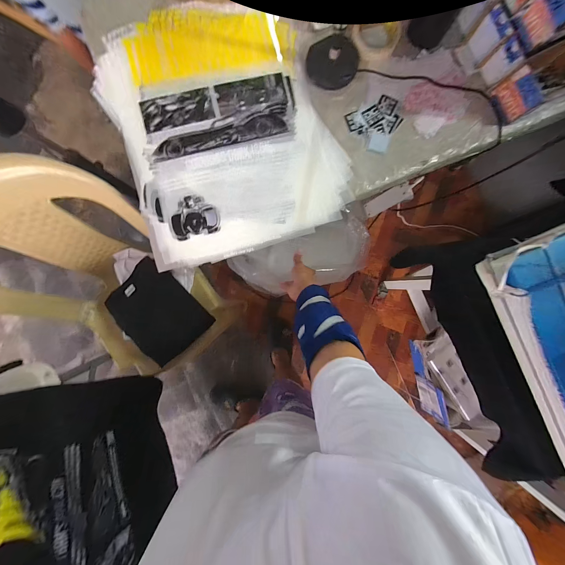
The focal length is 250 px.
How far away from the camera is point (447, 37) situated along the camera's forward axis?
22.13 inches

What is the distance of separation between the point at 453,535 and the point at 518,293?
30.1cm

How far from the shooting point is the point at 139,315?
0.779 metres

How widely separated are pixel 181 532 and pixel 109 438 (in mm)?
461

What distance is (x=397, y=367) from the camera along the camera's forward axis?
1.301m

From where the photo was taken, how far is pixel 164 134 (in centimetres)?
50.8

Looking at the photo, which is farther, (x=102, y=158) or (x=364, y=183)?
(x=102, y=158)

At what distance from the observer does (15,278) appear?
4.418ft

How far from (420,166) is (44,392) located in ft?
3.131

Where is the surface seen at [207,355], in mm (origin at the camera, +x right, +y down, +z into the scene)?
(-390, 378, 1298)

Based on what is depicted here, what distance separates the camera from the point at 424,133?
1.739 ft

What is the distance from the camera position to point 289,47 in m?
0.522

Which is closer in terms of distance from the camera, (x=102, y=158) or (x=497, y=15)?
(x=497, y=15)

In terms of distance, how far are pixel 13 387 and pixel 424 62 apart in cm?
107.4

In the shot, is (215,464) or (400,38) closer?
(215,464)

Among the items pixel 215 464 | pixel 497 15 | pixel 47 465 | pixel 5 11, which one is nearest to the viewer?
pixel 215 464

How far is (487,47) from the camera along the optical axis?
0.498 meters

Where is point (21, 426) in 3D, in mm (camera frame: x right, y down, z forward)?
(-535, 295, 512)

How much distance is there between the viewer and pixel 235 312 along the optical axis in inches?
50.58

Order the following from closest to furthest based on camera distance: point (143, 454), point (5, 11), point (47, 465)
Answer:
point (47, 465) → point (143, 454) → point (5, 11)

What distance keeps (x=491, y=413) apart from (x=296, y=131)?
26.60 inches

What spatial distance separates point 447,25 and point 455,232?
37.62 inches

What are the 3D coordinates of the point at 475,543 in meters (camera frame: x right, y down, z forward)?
(0.097, 0.132, 0.126)
